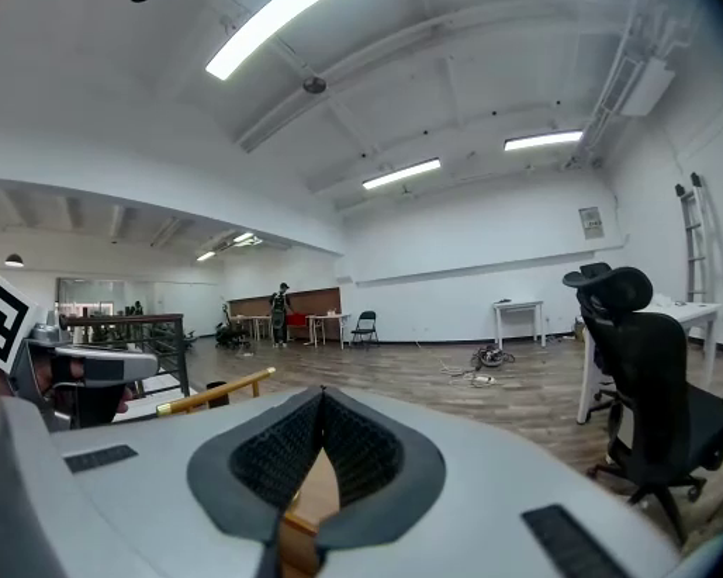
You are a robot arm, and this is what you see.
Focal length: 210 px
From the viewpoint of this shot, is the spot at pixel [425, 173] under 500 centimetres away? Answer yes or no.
yes
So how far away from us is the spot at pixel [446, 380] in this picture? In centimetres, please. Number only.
242.6
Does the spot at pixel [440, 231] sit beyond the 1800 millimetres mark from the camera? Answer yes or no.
yes
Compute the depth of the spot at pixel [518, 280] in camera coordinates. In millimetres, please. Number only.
3601
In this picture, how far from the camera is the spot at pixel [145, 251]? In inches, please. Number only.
176.5
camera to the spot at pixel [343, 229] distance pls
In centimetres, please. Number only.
490.6
